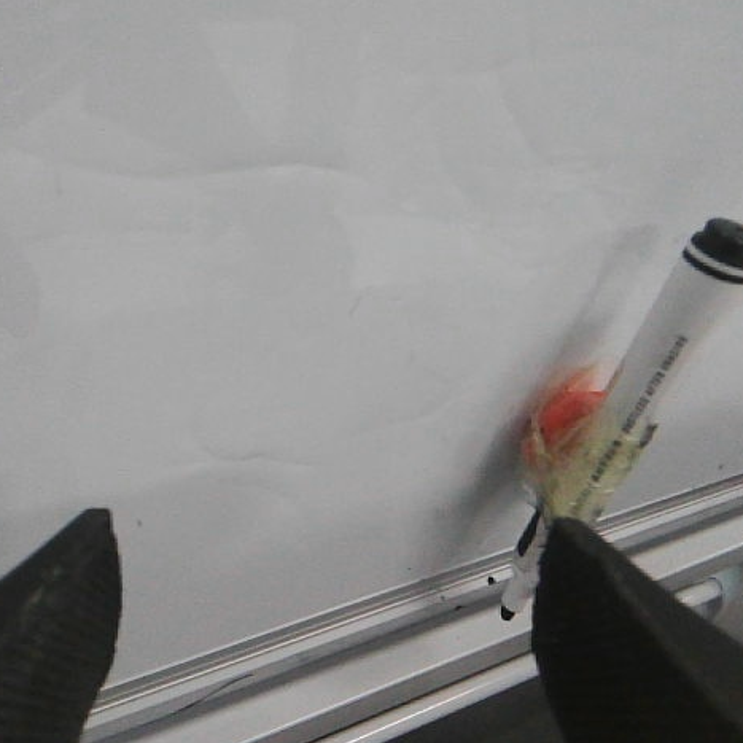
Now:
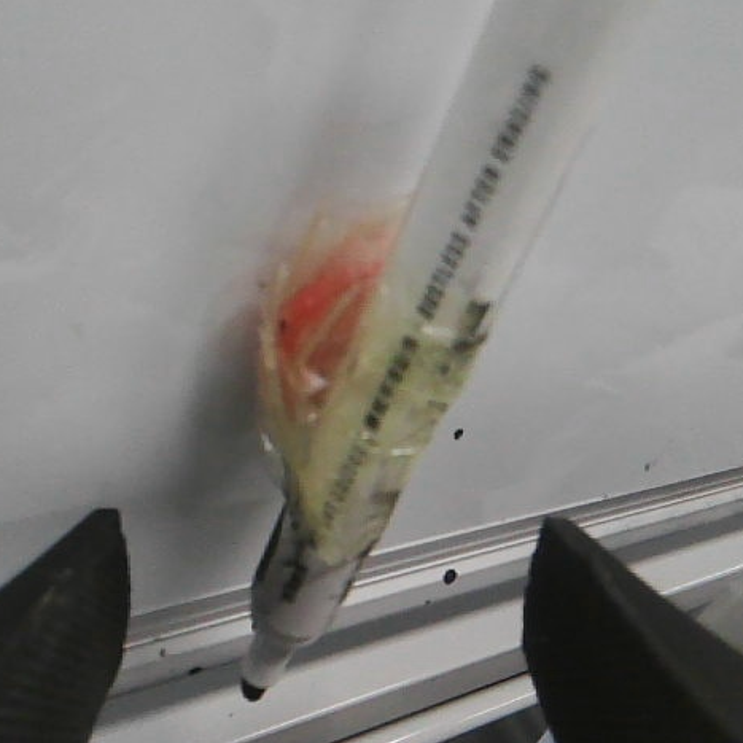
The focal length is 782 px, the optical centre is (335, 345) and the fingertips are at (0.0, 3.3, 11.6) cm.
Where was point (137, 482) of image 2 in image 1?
[449, 504]
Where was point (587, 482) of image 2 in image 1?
[683, 480]
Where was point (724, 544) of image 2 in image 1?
out of view
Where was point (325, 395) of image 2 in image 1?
[569, 465]
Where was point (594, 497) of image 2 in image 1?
[686, 488]
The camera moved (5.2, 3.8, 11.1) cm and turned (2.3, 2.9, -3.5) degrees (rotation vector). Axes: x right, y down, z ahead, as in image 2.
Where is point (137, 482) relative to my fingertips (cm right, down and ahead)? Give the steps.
Same point in image 1: (449, 504)
Lens distortion: small
With the camera's turn undone = (449, 504) rotated by (-2.3, -2.9, 3.5) degrees = (399, 541)
Parallax in x = 399 - 137 = 262 px
Pixels from centre = 399 - 335 = 64 px
Depth = (focal length · move right - pixels from centre · move ahead) / parallax = (782 · 5.2 - 64 · 11.1) / 262 = (4066.4 - 710.4) / 262 = 3356 / 262 = 12.8 cm
Right of the camera = (x - centre x) · depth / focal length = (137 - 335) · 12.8 / 782 = -3.2 cm
Down from the camera = (y - centre y) · depth / focal length = (482 - 345) · 12.8 / 782 = 2.2 cm
Offset = (right, down, depth) - fingertips = (-3.2, 2.2, 12.8) - (0.0, 3.3, 11.6) = (-3.2, -1.1, 1.2) cm
Between the fingers? no
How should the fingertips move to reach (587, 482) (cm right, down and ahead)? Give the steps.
Same point in image 1: (683, 480)
Lens distortion: small
With the camera's turn undone = (683, 480) rotated by (-2.3, -2.9, 3.5) degrees = (630, 529)
Parallax in y = 529 - 482 = 47 px
Pixels from centre = 529 - 345 = 184 px
Depth = (focal length · move down - pixels from centre · move ahead) / parallax = (782 · 3.8 - 184 · 11.1) / 47 = (2971.6 - 2042.4) / 47 = 929.2 / 47 = 19.8 cm
Right of the camera = (x - centre x) · depth / focal length = (587 - 335) · 19.8 / 782 = 6.4 cm
Down from the camera = (y - centre y) · depth / focal length = (482 - 345) · 19.8 / 782 = 3.5 cm
Offset = (right, down, depth) - fingertips = (6.4, 3.5, 19.8) - (0.0, 3.3, 11.6) = (6.4, 0.2, 8.2) cm
Between the fingers? no
